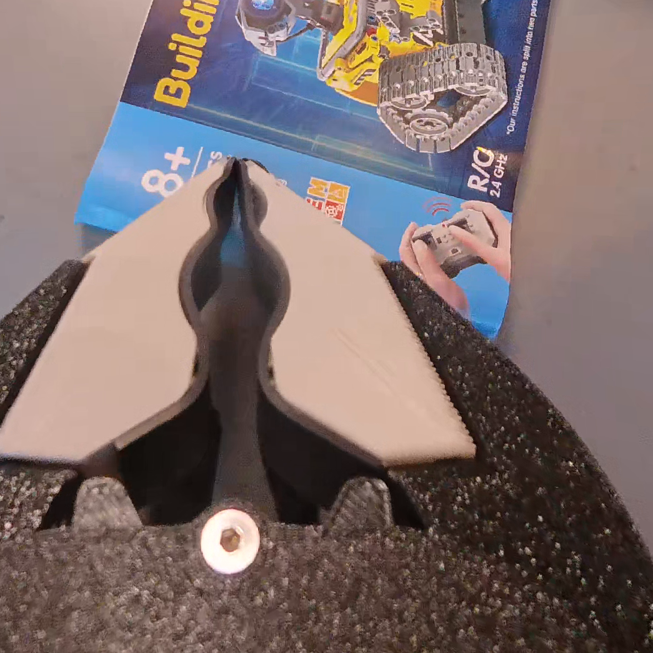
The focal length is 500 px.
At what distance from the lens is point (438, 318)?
91 mm

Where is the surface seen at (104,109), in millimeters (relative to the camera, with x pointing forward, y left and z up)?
(141, 70, 69)

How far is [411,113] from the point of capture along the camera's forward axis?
0.526 ft

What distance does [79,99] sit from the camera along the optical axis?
0.458 feet

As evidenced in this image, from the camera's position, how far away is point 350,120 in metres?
0.156

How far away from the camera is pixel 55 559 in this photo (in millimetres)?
53

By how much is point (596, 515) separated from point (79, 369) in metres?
0.069

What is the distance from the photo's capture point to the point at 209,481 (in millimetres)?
149

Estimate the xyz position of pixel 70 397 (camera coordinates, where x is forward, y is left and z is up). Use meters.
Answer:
(0.070, 0.036, -0.010)

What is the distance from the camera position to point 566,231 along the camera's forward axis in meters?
0.170

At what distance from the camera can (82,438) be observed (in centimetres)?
6.6

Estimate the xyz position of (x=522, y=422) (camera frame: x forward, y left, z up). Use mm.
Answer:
(78, -26, -12)

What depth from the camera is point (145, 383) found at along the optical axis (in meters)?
0.073
